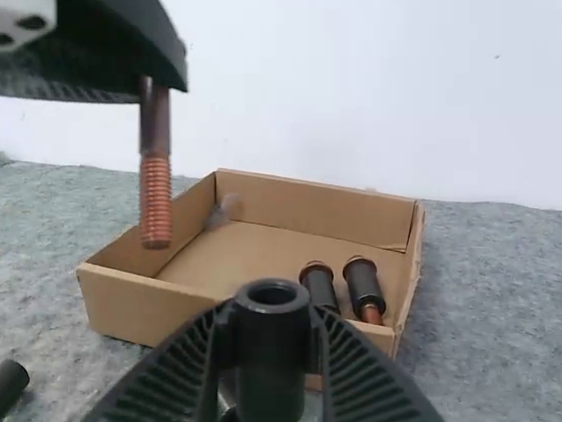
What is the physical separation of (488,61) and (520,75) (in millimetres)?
28

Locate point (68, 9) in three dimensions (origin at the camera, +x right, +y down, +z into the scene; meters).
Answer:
(-0.045, -0.043, 0.099)

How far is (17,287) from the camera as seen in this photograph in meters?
0.281

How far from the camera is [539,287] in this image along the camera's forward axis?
280 mm

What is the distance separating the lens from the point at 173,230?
30.0 centimetres

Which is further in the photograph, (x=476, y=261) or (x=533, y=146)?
(x=533, y=146)

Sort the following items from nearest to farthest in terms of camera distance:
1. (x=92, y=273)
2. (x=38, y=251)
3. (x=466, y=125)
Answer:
(x=92, y=273) → (x=38, y=251) → (x=466, y=125)

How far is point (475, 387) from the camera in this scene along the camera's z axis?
0.207 meters

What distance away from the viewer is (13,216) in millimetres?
373

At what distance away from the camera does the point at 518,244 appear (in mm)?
332

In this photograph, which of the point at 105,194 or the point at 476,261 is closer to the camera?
the point at 476,261

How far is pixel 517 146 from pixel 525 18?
0.100 metres

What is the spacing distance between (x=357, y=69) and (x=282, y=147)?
9.8cm

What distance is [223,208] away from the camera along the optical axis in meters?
0.339

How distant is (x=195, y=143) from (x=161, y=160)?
0.318 meters

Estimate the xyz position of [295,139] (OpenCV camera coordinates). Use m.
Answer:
(0.013, -0.066, 0.420)

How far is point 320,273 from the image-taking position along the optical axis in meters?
0.270

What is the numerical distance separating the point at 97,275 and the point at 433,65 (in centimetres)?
29.7

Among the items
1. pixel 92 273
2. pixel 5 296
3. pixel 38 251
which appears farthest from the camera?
pixel 38 251

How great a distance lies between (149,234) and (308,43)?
295 mm

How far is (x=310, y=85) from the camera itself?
397 millimetres

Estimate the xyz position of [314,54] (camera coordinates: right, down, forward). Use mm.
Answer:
(28, -133, 385)

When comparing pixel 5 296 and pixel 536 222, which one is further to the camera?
pixel 536 222
